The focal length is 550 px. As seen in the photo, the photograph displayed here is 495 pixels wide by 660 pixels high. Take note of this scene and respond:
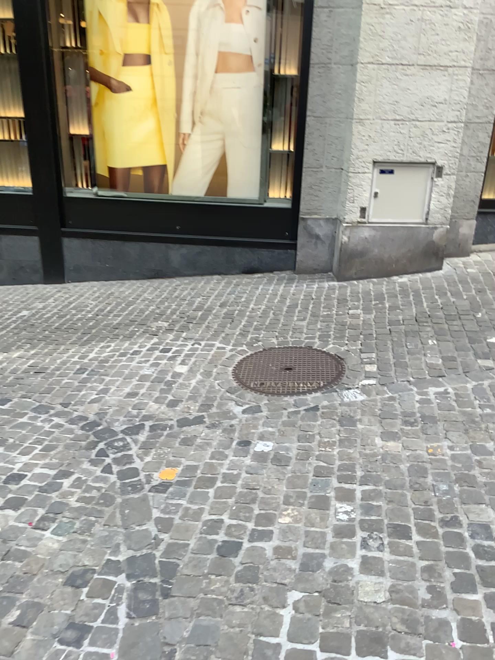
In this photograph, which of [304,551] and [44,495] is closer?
[304,551]

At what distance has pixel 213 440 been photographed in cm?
277

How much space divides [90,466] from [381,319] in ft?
7.92

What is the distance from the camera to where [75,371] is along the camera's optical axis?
12.2ft

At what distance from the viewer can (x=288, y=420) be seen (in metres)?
2.91

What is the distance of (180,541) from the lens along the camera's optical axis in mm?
2086

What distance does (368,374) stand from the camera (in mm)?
3348

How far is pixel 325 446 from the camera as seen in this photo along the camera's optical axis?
2645 mm

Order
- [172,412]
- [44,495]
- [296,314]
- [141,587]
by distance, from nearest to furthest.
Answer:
[141,587] → [44,495] → [172,412] → [296,314]

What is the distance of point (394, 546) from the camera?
6.44ft

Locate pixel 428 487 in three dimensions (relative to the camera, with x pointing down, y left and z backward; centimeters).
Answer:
(68, -75, -227)

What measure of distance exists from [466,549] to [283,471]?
2.71ft

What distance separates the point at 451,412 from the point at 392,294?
6.09 feet

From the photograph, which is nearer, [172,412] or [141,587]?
[141,587]

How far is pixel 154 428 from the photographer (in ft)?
9.64

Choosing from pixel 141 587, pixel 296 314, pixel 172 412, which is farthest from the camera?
pixel 296 314

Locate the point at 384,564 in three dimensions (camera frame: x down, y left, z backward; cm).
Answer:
(83, -47, -188)

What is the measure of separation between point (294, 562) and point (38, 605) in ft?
2.86

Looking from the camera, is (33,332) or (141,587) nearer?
(141,587)

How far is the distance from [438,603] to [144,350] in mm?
2687

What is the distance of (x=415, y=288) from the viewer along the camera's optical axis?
4578mm

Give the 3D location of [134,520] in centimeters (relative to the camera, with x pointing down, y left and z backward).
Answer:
(80, 46, -221)

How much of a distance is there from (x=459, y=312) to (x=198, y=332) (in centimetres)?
196
